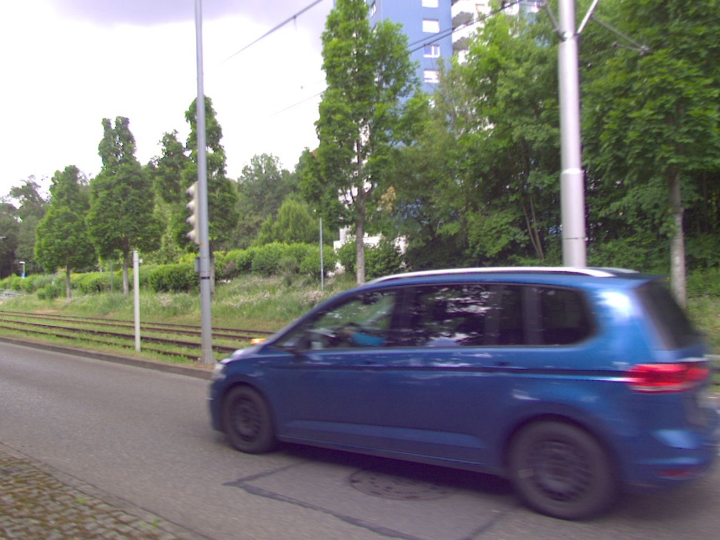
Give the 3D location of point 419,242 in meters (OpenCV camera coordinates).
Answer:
(2.26, -1.04, 24.08)

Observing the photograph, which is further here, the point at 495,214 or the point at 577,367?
the point at 495,214

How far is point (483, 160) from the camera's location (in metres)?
21.6

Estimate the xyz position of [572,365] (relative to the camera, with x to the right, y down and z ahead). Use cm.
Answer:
(133, 58, 396)

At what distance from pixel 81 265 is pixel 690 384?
4398 centimetres

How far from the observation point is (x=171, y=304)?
29.9 m

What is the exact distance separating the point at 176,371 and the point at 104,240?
1000 inches

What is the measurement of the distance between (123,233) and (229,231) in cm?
833

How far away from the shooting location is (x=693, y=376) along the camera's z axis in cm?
361

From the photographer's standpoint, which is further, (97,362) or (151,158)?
(151,158)

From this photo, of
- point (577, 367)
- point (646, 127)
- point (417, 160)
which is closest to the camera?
point (577, 367)

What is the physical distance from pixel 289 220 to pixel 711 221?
51.1 m

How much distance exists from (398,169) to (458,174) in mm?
2402

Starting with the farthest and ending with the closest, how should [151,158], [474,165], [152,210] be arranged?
[152,210] → [151,158] → [474,165]

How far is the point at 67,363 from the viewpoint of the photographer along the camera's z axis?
1310cm

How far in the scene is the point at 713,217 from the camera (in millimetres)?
19321

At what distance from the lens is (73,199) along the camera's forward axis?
1661 inches

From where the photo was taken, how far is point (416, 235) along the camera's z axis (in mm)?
24238

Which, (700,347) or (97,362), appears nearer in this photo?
(700,347)

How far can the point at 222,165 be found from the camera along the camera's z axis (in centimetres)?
2708

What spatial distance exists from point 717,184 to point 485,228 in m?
6.96

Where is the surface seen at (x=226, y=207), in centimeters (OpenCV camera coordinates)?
(-608, -277, 2733)

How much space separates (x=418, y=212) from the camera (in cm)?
2599
